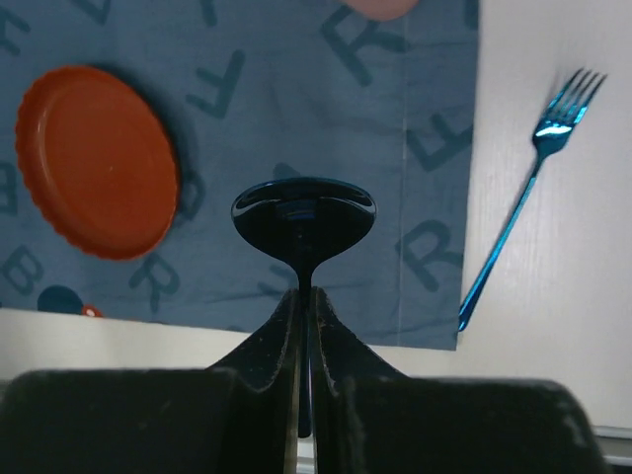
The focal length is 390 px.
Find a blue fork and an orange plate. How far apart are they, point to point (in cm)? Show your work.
Blue fork: pixel (565, 113), depth ~ 26.9 cm
Orange plate: pixel (97, 160), depth ~ 36.5 cm
Difference in the image plane ~ 38.4 cm
Depth difference = 36.5 - 26.9 = 9.6 cm
Total distance = sqrt(difference in the image plane**2 + depth difference**2) = sqrt(38.4**2 + 9.6**2) = 39.6 cm
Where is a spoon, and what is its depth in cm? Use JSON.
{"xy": [301, 221], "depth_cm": 13.5}
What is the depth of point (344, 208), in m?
0.134
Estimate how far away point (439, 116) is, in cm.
28.8
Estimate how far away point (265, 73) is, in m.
0.308
